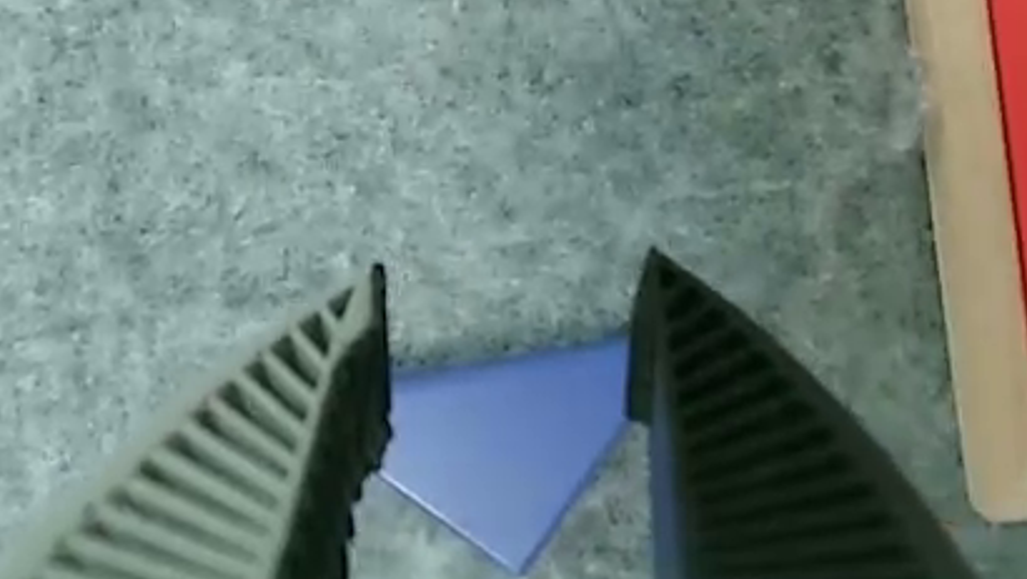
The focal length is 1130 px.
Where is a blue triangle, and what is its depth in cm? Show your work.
Pixel: (502, 439)
Opposite edges: (449, 369), (593, 474)
Apparent span = √((593 − 449)² + (474 − 369)²) = 178 px
Actual span ≈ 2.9 cm
Distance from the camera = focal length × actual span ÷ apparent span = 1130 × 2.9 ÷ 178 = 18.4 cm
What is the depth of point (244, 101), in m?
0.196
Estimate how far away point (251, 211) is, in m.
0.196
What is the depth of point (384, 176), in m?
0.195
